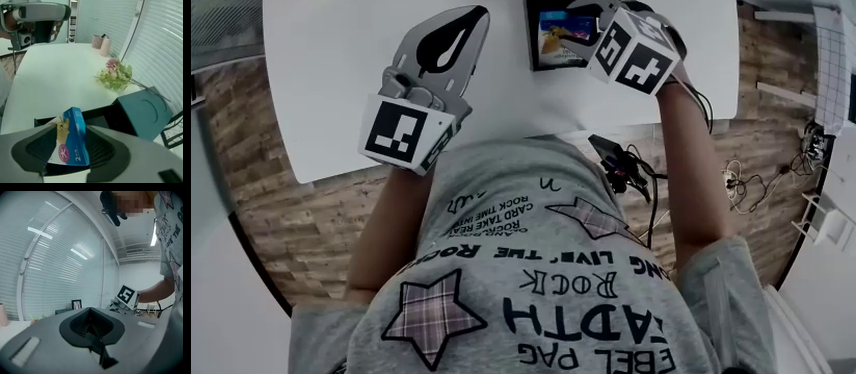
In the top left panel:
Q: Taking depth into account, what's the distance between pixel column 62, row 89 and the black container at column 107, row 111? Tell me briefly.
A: Somewhere around 17.8 cm.
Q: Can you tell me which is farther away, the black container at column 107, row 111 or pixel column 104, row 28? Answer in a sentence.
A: Pixel column 104, row 28 is further.
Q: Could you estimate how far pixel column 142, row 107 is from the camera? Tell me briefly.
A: Approximately 23.1 cm.
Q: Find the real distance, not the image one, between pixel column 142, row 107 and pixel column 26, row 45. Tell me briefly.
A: 37.0 cm or so.
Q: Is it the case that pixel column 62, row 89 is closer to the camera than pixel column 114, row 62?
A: yes
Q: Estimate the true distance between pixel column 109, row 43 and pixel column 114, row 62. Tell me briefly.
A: Roughly 25.2 cm.
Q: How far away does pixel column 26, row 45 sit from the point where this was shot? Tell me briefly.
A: About 12.5 cm.
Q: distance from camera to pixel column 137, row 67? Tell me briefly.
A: About 42.8 cm.
